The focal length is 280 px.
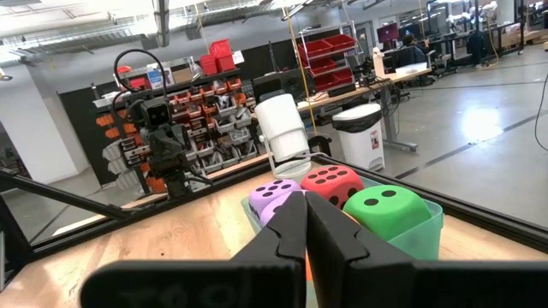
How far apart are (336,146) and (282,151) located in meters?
3.01

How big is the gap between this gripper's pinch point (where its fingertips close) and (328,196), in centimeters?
32.4

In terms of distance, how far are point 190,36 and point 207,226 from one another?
507.1 cm

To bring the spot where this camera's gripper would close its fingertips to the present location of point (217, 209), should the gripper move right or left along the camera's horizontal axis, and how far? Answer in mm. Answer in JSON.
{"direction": "left", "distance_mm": 145}

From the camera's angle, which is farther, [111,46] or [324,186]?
[111,46]

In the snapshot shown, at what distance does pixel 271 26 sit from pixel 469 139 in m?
3.73

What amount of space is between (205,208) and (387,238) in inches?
18.75

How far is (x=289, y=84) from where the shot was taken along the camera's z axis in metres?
3.00

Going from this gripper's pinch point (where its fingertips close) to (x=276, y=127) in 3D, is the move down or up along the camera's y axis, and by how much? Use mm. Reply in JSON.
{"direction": "up", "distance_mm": 99}

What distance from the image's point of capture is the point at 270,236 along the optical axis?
0.07 metres

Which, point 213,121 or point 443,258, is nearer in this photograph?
point 443,258

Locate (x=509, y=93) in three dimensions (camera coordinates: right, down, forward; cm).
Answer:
(323.9, -92.4, 393.6)

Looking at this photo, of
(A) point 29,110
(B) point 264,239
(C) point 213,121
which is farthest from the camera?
(A) point 29,110

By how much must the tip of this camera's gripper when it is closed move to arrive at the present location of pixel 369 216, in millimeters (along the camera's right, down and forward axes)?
(97, 46, 218)

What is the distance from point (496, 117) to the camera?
3.30 m

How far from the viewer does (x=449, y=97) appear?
453.2 centimetres

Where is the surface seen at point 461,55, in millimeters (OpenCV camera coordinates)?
(3544, -1998, 5395)

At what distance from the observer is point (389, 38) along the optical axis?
5.08 metres

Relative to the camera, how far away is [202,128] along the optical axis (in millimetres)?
2266

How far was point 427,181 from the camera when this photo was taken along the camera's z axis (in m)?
2.40

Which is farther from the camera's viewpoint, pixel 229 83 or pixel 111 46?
pixel 111 46

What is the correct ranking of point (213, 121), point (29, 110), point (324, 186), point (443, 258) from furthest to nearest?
point (29, 110) > point (213, 121) > point (324, 186) > point (443, 258)

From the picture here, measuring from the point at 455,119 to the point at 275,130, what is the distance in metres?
3.71

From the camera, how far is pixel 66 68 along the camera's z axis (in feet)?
15.30

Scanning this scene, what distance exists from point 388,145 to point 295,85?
51.99 inches

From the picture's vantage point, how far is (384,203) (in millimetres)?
337

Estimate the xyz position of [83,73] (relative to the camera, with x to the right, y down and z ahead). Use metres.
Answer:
(-3.204, -1.455, 4.740)
